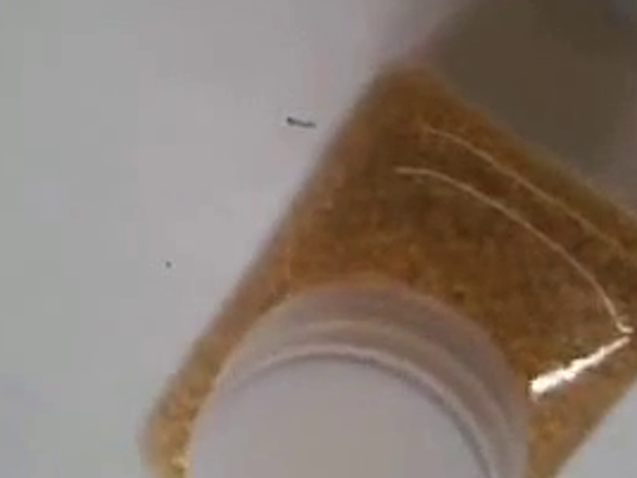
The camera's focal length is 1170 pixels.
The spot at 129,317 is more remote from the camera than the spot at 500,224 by 179 mm.
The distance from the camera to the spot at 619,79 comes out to 261 mm.
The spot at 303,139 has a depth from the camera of 301 mm.
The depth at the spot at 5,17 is 313 mm.
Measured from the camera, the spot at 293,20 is 292 mm away.
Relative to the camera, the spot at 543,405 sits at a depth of 160 mm.
